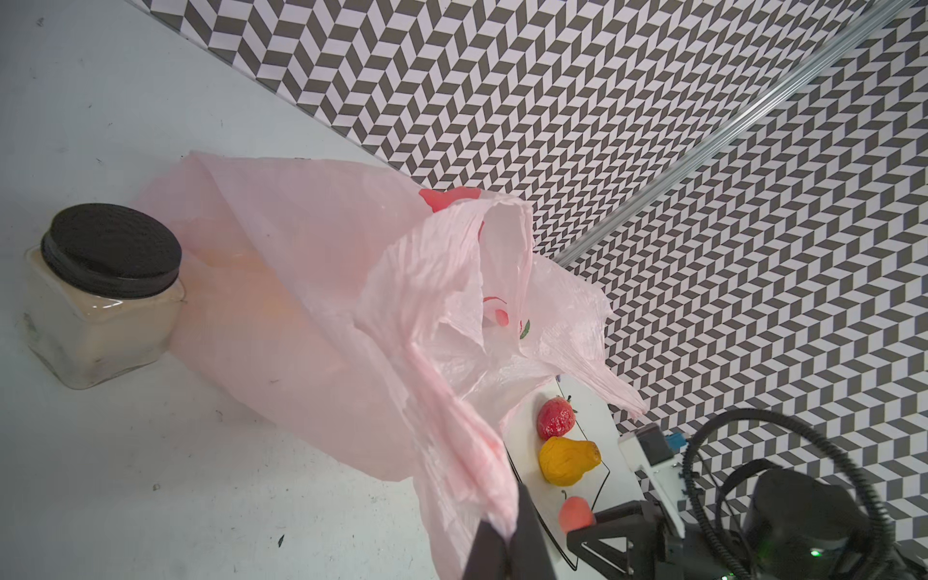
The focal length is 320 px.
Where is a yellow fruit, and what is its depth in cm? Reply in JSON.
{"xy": [568, 457], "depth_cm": 45.7}
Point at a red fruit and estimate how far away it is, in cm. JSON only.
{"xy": [556, 415], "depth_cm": 51.4}
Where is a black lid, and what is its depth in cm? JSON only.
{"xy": [111, 250], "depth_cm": 15.0}
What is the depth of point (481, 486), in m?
0.081
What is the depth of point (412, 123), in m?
0.544
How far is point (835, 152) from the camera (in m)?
0.619
